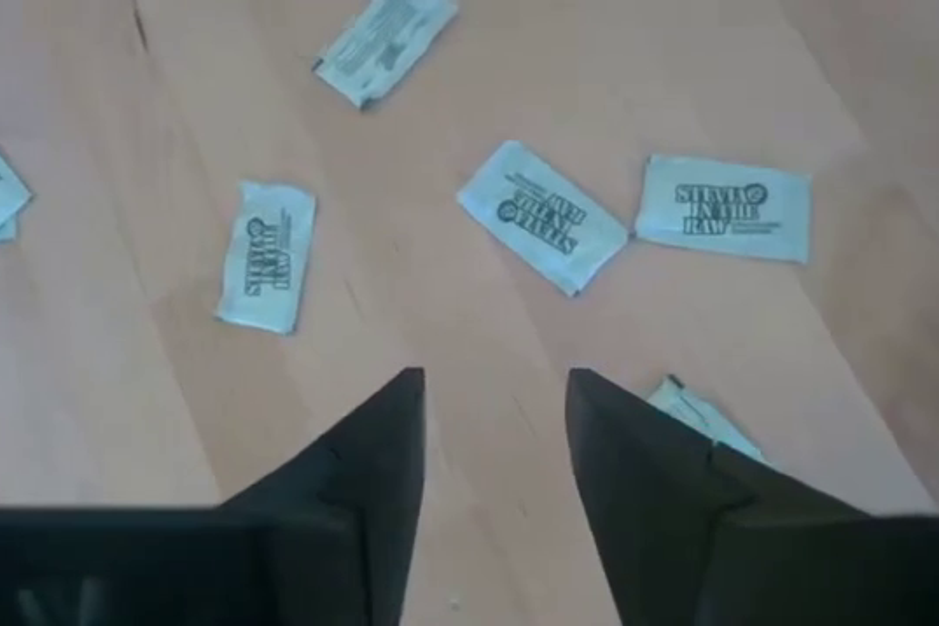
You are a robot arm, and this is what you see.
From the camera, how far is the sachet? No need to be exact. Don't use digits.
Two hundred thirty-three millimetres

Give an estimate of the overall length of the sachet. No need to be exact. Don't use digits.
Sixty millimetres

